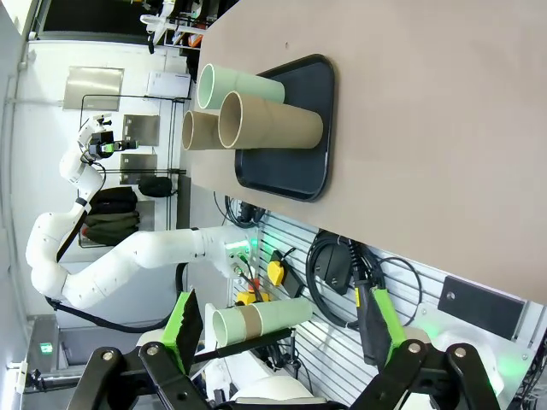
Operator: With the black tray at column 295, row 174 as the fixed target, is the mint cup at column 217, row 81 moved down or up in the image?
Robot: Down
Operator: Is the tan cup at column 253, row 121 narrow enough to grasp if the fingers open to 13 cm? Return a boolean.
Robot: True
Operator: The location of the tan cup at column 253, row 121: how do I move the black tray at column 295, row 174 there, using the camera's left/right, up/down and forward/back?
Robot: Left by 6.9 cm; up by 5.7 cm; back by 15.2 cm
